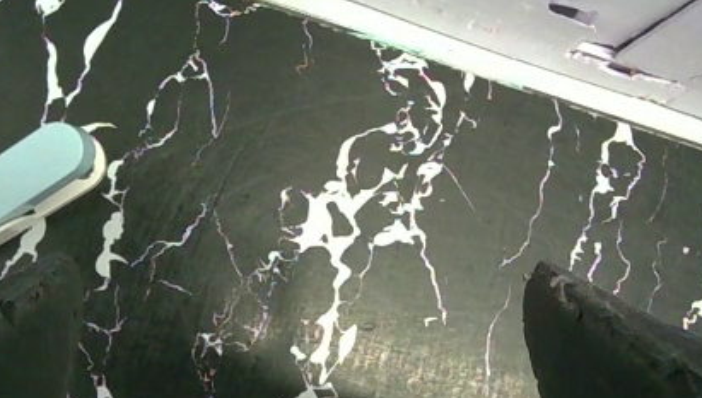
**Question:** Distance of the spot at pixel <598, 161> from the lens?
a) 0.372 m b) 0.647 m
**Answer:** a

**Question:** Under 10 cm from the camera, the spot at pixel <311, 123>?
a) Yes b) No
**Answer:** b

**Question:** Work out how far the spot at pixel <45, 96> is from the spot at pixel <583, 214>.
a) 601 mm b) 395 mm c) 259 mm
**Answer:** c

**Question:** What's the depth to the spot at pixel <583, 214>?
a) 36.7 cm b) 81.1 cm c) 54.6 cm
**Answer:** a

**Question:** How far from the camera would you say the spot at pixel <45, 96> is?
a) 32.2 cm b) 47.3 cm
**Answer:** a

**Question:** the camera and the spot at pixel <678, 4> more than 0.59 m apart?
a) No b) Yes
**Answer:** a

